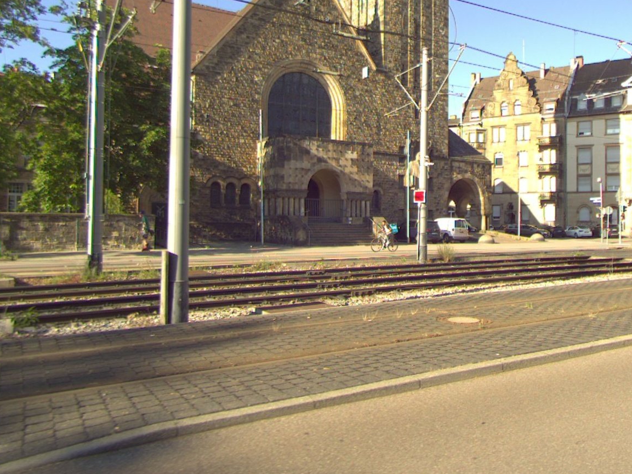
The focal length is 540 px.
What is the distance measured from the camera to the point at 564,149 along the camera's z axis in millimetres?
69117

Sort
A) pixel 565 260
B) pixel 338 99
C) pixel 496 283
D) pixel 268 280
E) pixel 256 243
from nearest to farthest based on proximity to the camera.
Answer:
pixel 496 283
pixel 268 280
pixel 565 260
pixel 256 243
pixel 338 99

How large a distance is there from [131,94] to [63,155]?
555 cm

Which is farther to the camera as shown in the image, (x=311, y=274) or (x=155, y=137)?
(x=155, y=137)

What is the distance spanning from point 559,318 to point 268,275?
8100mm

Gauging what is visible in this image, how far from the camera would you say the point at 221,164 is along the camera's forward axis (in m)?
36.9

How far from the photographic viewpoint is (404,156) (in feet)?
145

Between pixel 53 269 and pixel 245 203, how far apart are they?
22.7 m

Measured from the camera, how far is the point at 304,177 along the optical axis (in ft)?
117

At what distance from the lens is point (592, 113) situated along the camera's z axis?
66827 mm

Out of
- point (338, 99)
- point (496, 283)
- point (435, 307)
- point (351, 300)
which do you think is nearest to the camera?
point (435, 307)

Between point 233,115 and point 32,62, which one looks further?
point 233,115

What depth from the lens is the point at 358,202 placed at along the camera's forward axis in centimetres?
3827

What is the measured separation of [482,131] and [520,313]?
72.9 m

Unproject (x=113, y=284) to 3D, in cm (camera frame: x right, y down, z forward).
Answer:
(-486, 109, 1366)

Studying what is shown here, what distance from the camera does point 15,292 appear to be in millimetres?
11515

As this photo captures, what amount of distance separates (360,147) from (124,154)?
16.3 m

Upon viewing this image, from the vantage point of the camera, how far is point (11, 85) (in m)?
25.2

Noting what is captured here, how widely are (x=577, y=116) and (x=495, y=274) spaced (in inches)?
2462

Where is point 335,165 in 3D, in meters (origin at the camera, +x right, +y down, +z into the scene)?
(1.41, -4.75, 36.84)

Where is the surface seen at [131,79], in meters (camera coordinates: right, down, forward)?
(-9.66, -8.00, 29.09)

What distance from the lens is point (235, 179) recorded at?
37339 mm

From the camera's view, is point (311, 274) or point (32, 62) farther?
point (32, 62)
